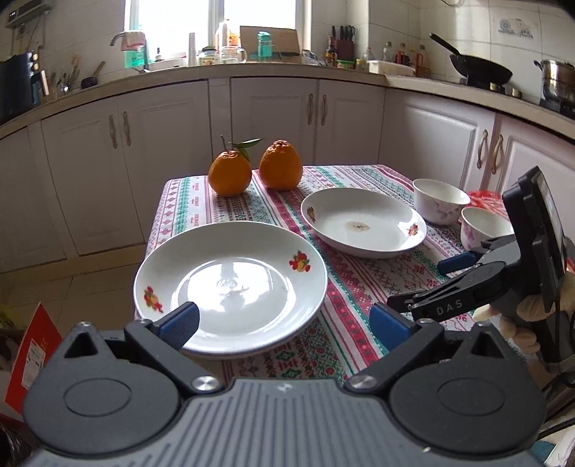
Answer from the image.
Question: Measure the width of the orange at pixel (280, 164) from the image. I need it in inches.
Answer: 3.0 inches

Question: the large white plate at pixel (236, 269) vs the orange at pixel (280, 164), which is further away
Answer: the orange

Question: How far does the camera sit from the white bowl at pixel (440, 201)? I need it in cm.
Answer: 36.9 centimetres

